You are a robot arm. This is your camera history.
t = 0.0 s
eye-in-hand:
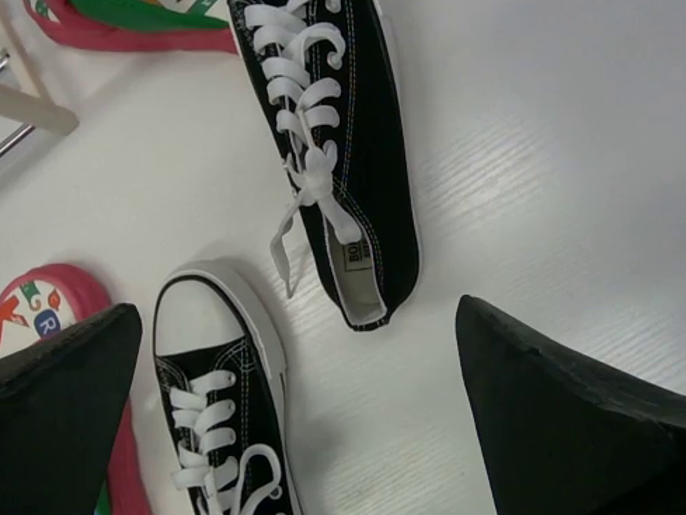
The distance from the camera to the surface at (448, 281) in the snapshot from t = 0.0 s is 0.355 m.
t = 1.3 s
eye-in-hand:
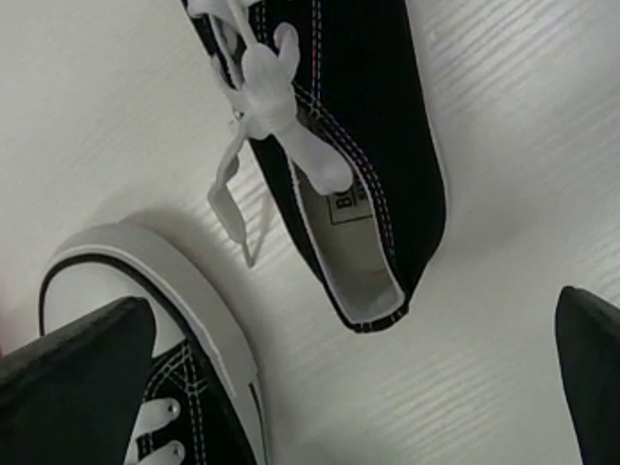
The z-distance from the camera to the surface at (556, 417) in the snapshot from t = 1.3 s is 0.292 m.
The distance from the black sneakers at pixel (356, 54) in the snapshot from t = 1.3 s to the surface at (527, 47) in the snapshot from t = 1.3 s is 0.086 m.
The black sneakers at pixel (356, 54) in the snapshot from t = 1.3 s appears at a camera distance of 0.233 m.
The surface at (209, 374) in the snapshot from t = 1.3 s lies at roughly 0.291 m from the camera.
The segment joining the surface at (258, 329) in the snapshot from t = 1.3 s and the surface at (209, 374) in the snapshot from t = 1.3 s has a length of 0.038 m.
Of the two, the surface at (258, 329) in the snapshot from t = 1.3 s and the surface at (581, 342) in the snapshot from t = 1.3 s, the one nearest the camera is the surface at (581, 342) in the snapshot from t = 1.3 s.
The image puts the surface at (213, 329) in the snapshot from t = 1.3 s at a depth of 0.298 m.
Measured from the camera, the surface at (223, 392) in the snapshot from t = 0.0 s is 0.335 m away.
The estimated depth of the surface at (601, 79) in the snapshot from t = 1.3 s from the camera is 0.271 m.
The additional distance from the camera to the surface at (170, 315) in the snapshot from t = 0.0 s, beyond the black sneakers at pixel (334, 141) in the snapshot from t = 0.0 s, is 0.063 m.
